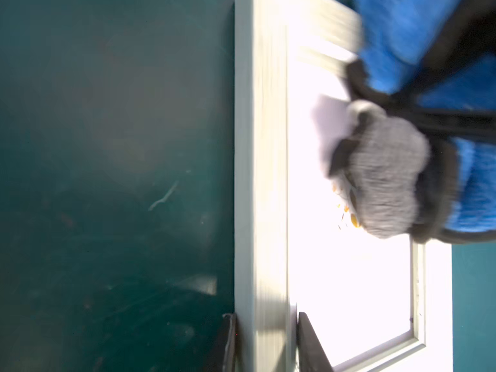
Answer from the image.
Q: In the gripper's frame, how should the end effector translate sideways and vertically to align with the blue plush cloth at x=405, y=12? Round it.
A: Shift 0.05m to the right and 0.11m up.
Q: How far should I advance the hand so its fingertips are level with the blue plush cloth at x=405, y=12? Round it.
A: 0.04m in the pointing direction.
